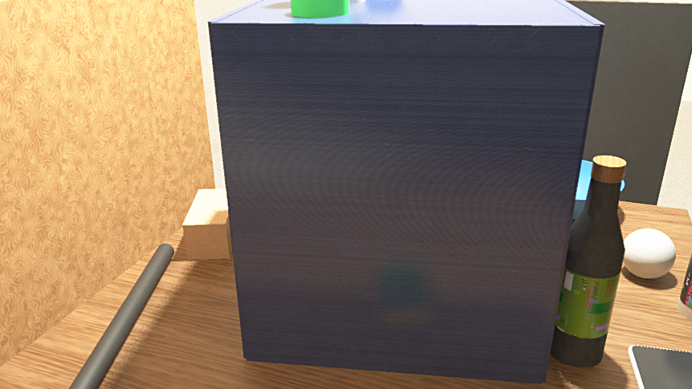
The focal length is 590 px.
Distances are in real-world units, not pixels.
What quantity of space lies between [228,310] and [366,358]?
8.11 inches

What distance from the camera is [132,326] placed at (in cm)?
70.7

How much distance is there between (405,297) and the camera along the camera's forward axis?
0.600 m

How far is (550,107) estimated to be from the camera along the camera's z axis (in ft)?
1.646

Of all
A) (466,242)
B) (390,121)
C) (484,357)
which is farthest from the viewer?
(484,357)

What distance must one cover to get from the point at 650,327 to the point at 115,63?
0.883 meters

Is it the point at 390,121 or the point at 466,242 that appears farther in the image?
the point at 466,242

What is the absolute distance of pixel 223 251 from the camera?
0.860 m

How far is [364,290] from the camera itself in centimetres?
60.4

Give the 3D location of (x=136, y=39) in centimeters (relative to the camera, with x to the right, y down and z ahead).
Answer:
(-36.3, -26.9, 102.6)

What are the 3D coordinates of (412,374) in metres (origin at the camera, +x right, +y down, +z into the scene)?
(0.072, 0.195, 0.640)

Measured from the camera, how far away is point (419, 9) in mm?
572

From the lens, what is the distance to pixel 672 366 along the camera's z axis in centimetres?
63.3

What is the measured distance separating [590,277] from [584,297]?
0.025 m

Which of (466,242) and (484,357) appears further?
(484,357)

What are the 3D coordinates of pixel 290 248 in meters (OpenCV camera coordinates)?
(-0.056, 0.054, 0.594)

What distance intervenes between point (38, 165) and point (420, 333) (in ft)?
2.003

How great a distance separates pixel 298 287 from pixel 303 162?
140 millimetres

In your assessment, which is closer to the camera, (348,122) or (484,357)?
(348,122)

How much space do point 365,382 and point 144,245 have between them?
644 millimetres

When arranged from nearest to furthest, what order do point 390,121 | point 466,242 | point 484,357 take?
point 390,121 → point 466,242 → point 484,357

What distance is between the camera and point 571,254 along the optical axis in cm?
60.6

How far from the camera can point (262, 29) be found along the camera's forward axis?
0.506 meters
